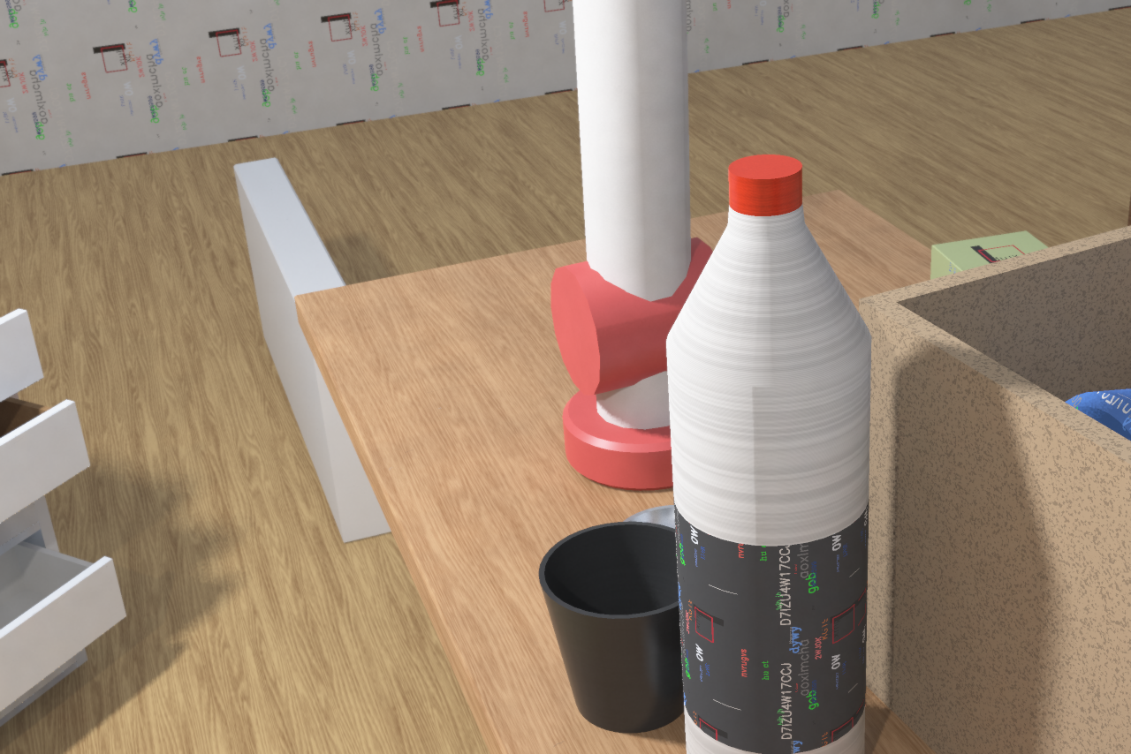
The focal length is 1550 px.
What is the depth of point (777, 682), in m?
0.701
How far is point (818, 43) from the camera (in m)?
4.029
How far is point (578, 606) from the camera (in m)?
0.830
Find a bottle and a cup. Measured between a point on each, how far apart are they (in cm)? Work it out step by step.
Bottle: pixel (770, 483), depth ≈ 65.4 cm
Cup: pixel (623, 649), depth ≈ 76.5 cm
Difference in the image plane ≈ 10.6 cm
Depth difference = 76.5 − 65.4 = 11.1 cm
Distance = √(difference in the image plane² + depth difference²) = √(10.6² + 11.1²) = 15.3 cm
